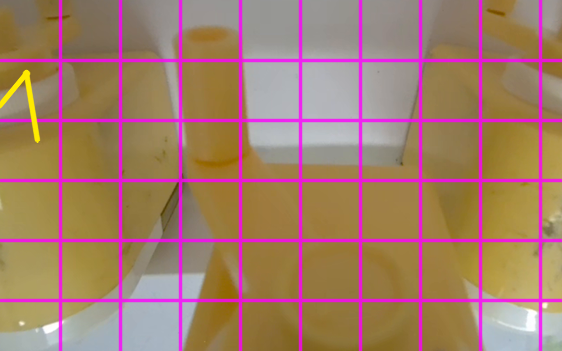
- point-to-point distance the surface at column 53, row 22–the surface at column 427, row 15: 0.135 metres
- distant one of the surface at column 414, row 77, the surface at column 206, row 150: the surface at column 414, row 77
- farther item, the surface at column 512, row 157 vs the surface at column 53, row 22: the surface at column 53, row 22
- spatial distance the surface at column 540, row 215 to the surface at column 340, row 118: 0.097 metres
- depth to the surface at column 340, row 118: 0.198 metres
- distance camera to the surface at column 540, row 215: 0.117 metres
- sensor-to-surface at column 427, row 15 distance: 0.177 metres
